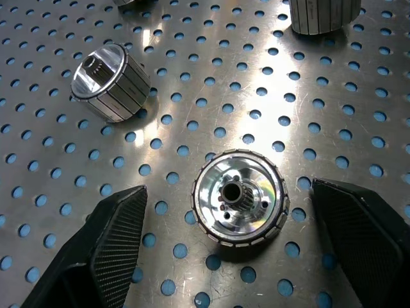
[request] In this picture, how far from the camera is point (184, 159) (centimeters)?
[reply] 12.8cm
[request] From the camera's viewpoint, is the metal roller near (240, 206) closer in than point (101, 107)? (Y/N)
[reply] Y
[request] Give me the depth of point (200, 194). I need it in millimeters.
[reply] 99mm
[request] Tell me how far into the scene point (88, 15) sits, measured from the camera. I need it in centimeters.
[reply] 19.0cm
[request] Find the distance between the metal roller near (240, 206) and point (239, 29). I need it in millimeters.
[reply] 120mm
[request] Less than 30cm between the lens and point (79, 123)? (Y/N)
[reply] Y
